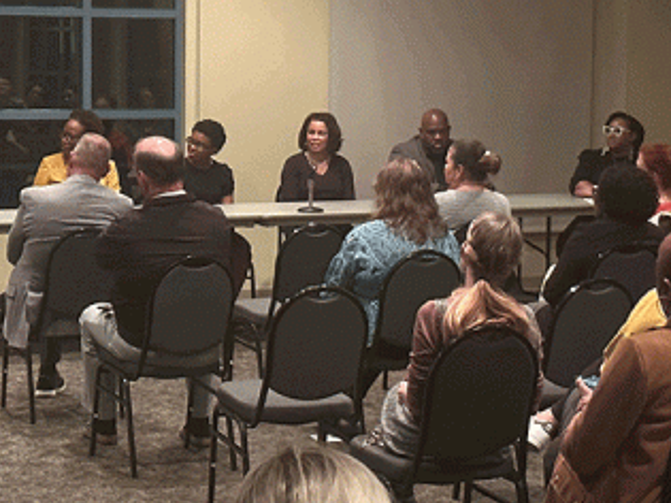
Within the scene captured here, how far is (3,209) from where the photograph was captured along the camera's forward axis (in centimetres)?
885

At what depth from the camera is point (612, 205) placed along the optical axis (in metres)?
5.87

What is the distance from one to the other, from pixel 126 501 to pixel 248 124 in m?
4.84

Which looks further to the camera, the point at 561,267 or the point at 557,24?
the point at 557,24

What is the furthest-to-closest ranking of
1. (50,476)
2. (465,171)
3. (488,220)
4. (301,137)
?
(301,137) → (465,171) → (50,476) → (488,220)

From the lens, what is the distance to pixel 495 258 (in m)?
4.27

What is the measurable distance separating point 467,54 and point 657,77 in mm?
1477

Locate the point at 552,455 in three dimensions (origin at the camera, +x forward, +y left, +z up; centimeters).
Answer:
(450, -64, -60)

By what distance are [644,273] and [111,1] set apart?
4.85 m

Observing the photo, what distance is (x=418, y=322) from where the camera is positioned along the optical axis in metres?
4.31

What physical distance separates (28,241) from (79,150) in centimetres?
48

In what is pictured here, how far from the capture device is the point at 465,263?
4416mm

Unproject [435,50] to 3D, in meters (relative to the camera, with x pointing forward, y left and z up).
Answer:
(10.39, -0.68, 1.38)

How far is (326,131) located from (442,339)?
16.9 feet

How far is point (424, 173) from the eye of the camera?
226 inches

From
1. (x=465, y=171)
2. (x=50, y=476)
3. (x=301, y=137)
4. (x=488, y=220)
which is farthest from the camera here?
(x=301, y=137)

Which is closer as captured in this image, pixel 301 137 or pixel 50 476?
pixel 50 476

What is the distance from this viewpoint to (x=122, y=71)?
9.69 meters

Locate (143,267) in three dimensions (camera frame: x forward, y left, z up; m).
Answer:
(5.68, 0.72, -0.06)

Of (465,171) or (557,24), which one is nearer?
(465,171)

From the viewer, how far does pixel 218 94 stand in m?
9.79

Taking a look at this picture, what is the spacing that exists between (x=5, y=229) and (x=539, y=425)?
3.72 metres

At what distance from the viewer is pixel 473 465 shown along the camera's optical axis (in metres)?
4.34
